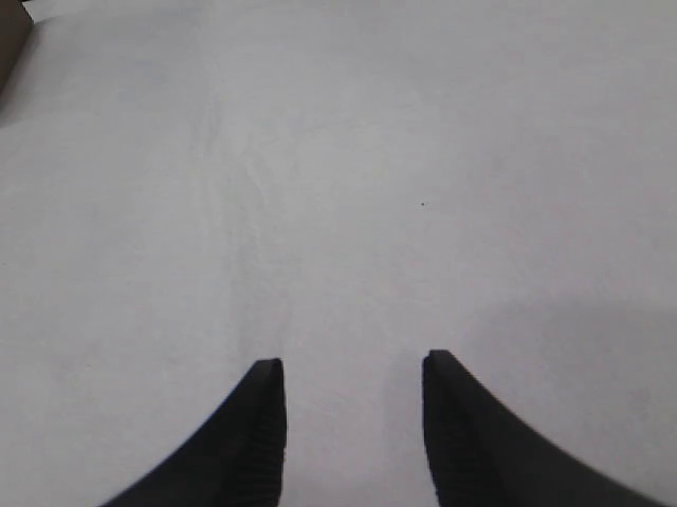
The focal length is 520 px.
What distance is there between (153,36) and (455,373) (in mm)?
394

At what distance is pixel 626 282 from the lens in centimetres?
21.4

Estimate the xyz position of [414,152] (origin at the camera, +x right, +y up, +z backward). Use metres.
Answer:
(0.039, 0.042, -0.281)

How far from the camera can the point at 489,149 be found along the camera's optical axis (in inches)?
10.74

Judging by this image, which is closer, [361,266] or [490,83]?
[361,266]

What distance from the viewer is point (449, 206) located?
0.254 metres

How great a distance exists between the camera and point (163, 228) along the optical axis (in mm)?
279

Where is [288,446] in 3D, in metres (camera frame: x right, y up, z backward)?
(-0.021, -0.082, -0.197)

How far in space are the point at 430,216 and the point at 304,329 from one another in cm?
8.3

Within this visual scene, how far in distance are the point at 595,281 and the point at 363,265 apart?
0.325ft

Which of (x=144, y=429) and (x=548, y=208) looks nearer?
(x=144, y=429)

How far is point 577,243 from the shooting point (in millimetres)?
229

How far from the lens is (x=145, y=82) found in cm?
37.0

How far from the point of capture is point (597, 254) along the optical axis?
0.224 m

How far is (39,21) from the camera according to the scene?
457mm

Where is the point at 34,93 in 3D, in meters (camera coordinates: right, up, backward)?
(-0.229, 0.101, -0.386)

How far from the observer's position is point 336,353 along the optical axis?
0.217m

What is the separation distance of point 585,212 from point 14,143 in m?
0.357

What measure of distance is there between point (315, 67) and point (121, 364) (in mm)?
220

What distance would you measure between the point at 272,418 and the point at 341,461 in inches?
4.03

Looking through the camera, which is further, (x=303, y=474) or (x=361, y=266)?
(x=361, y=266)

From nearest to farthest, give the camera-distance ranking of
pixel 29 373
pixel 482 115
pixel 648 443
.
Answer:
1. pixel 648 443
2. pixel 29 373
3. pixel 482 115

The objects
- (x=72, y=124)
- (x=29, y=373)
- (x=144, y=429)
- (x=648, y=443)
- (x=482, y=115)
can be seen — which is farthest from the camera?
(x=72, y=124)
